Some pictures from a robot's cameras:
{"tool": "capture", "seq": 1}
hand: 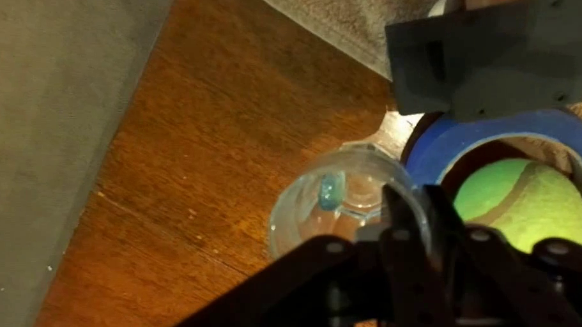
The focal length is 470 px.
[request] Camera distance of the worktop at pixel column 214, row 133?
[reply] Roughly 27.8 cm.
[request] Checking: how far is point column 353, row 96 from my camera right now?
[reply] Roughly 25.6 cm.
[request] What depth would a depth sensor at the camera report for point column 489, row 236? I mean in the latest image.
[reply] Roughly 12.3 cm.
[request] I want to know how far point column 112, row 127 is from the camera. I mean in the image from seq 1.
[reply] Roughly 111.4 cm.
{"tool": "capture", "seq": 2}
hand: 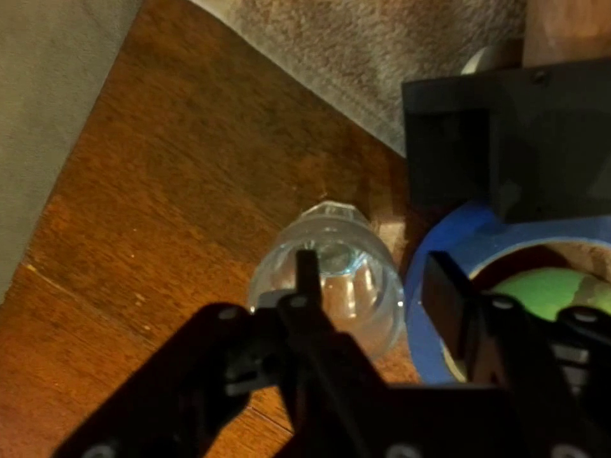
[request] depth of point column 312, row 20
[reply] Roughly 17.5 cm.
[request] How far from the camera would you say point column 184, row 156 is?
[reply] Roughly 20.7 cm.
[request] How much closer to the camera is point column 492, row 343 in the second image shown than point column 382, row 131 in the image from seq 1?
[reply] 15.7 cm.
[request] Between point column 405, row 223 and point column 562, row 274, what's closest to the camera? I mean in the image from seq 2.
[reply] Point column 562, row 274.
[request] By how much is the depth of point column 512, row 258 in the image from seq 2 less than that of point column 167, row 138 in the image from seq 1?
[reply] 8.4 cm.
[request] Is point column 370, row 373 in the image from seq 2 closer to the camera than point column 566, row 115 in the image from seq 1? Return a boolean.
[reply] True
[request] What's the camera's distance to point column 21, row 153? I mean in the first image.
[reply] Roughly 117.5 cm.
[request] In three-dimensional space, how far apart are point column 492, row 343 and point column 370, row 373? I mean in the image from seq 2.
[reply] Roughly 3.1 cm.
